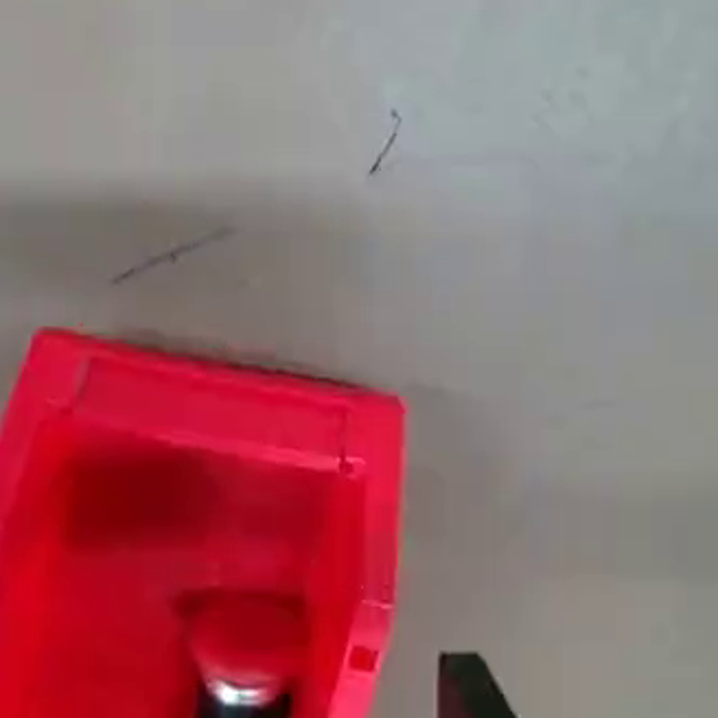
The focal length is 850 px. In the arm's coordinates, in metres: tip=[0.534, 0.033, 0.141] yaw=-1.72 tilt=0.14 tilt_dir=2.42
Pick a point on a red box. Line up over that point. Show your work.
Red box: at (88, 559)
Where the gripper would land: (245, 451)
Error right in the image ≈ -0.054 m
Error up in the image ≈ -0.040 m
Image right, in the arm's axes = (cos(yaw), sin(yaw)) = (cos(-1.72), sin(-1.72)) = (-0.149, -0.989)
Image up, in the arm's axes = (-sin(yaw), cos(yaw)) = (0.989, -0.149)
Move = error right · image right + error up · image up = -0.054 · (-0.149, -0.989) + (-0.040) · (0.989, -0.149) = (-0.032, 0.059) m
Goal = tip + move = (0.534, 0.033) + (-0.032, 0.059) = (0.502, 0.092) m
Length of the move = √((-0.032)² + 0.059²) = 0.067 m
Lined up before the move (within 0.02 m)? 0.067 ≥ 0.02, so no
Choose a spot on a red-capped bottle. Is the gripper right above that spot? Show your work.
Red-capped bottle: at (241, 649)
Where the gripper would land: (245, 451)
Error right in the image ≈ 0.000 m
Error up in the image ≈ -0.060 m
Image right, in the arm's axes = (cos(yaw), sin(yaw)) = (cos(-1.72), sin(-1.72)) = (-0.149, -0.989)
Image up, in the arm's axes = (-sin(yaw), cos(yaw)) = (0.989, -0.149)
Move = error right · image right + error up · image up = 0.000 · (-0.149, -0.989) + (-0.060) · (0.989, -0.149) = (-0.059, 0.009) m
Goal = tip + move = (0.534, 0.033) + (-0.059, 0.009) = (0.475, 0.042) m
Length of the move = √((-0.059)² + 0.009²) = 0.060 m
Lined up (within 0.02 m)? 0.060 ≥ 0.02, so no
